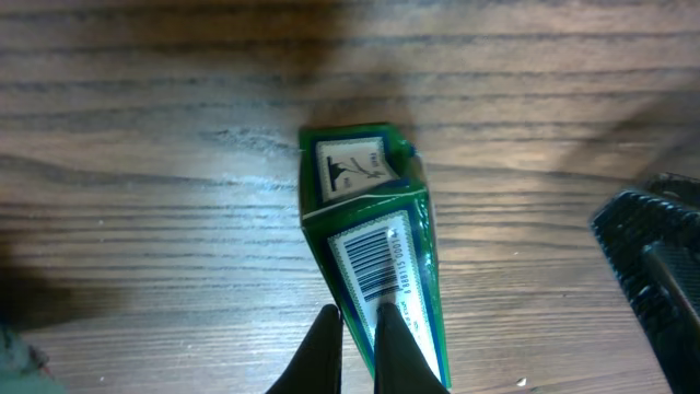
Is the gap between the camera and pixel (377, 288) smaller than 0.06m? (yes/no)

no

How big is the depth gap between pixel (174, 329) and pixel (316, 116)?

0.047m

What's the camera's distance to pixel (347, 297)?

0.086m

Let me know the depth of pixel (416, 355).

0.067m

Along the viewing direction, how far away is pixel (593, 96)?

0.097m

